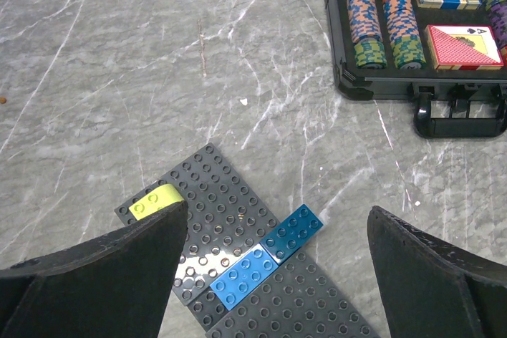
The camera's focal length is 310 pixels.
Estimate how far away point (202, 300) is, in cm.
31.5
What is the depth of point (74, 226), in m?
0.339
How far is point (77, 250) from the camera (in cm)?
8.9
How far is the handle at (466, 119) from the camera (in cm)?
40.0
